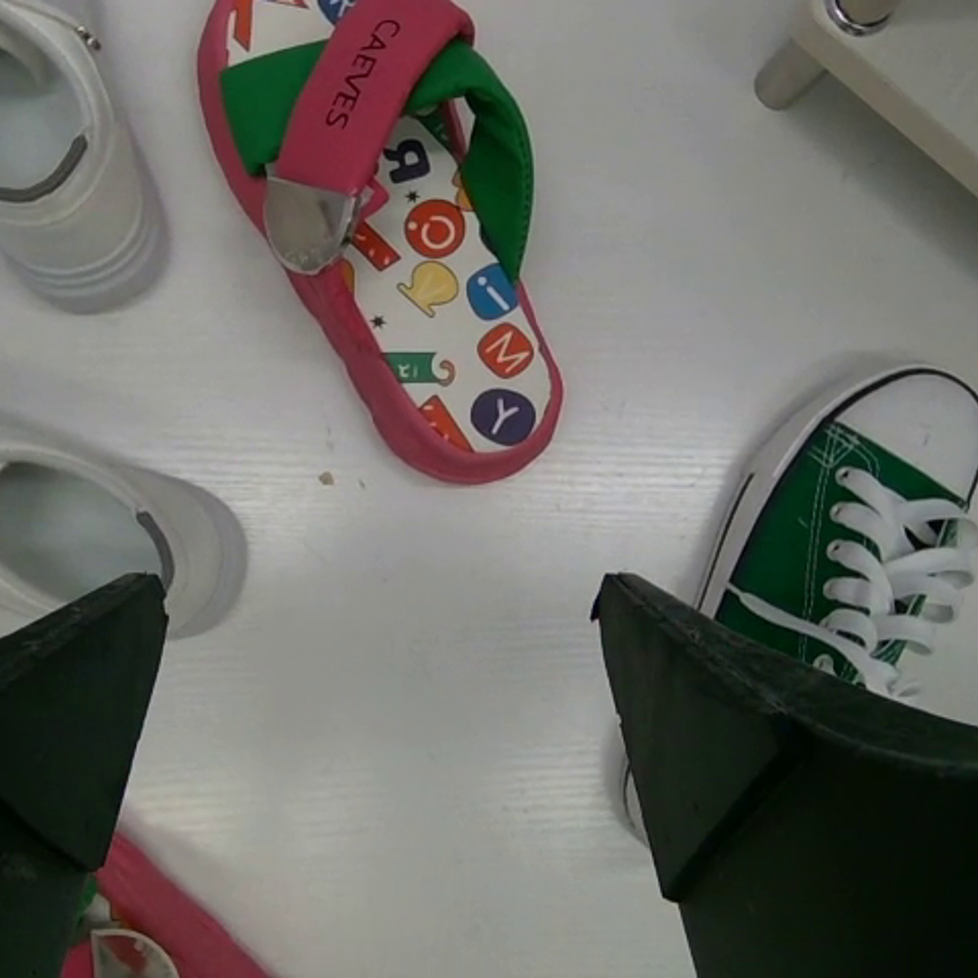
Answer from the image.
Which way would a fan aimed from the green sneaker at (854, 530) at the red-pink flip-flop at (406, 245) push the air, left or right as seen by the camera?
left
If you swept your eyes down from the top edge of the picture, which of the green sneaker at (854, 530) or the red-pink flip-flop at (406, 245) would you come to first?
the red-pink flip-flop
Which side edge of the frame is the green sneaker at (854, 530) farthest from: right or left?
left
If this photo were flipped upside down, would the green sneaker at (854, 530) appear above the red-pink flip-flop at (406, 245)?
yes
